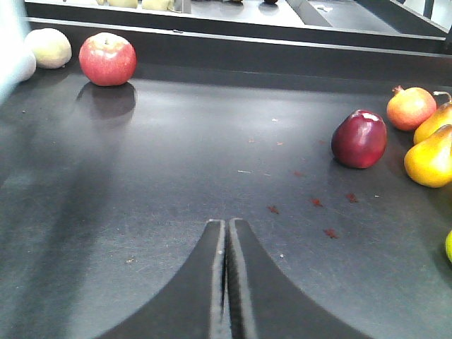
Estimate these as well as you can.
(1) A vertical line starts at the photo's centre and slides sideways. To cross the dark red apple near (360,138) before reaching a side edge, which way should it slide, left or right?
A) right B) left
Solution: A) right
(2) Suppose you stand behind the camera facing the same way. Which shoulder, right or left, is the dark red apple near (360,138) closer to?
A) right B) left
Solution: A) right
